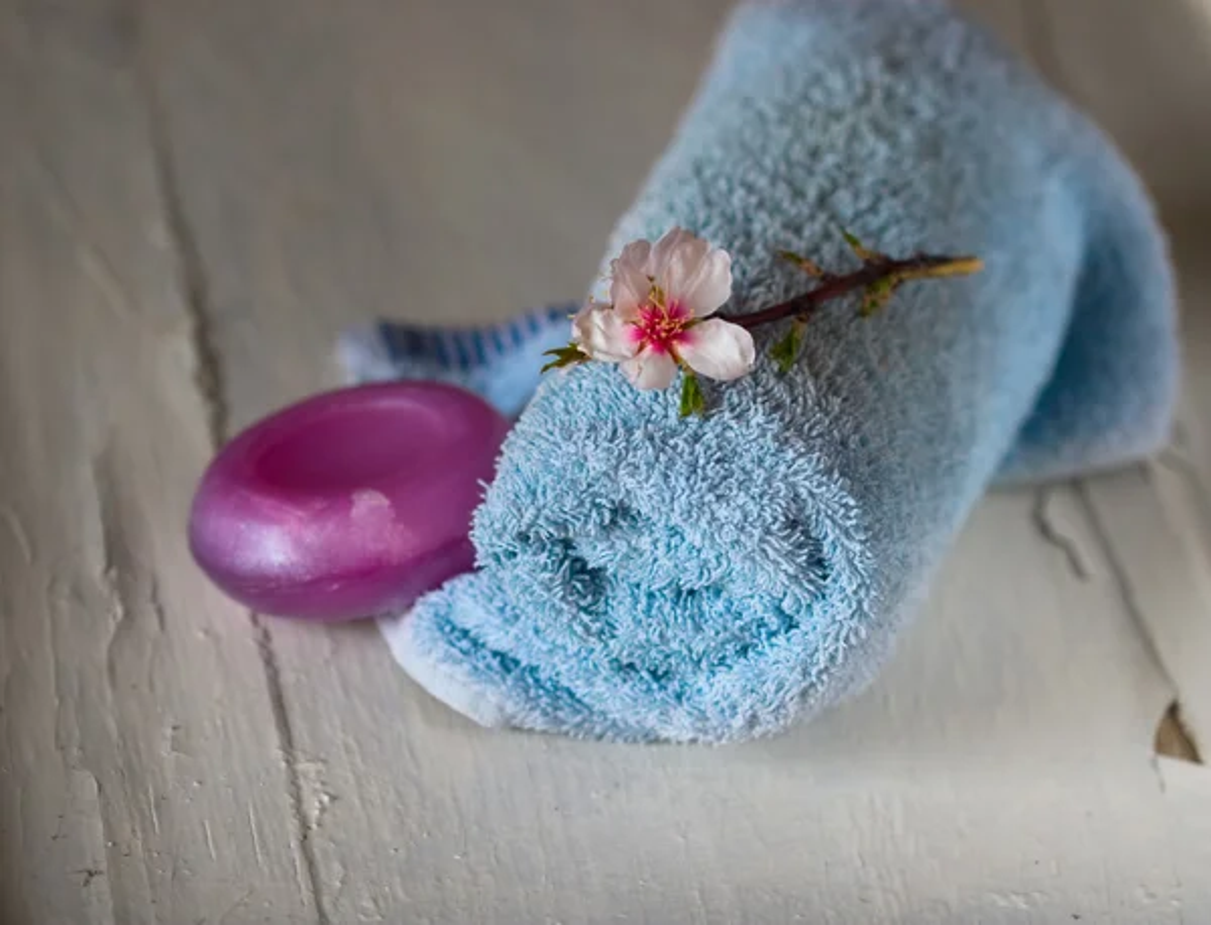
Query: So how far away from us is the brown branch in this picture in millimetres? Answer in JSON.
Result: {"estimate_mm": 487}
Query: Estimate the distance between the camera and the blossom twig at [697, 289]. Give it in millimetres. Answer in JSON.
Result: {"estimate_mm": 441}
Query: Quick one: the spot at [1080, 528] nearer the lens than the flower petal at [693, 271]? Answer in JSON.
Result: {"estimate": false}
Query: At what distance from the camera does the spot at [49, 586] appear in millimetres? Answer in JSON.
Result: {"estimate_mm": 516}
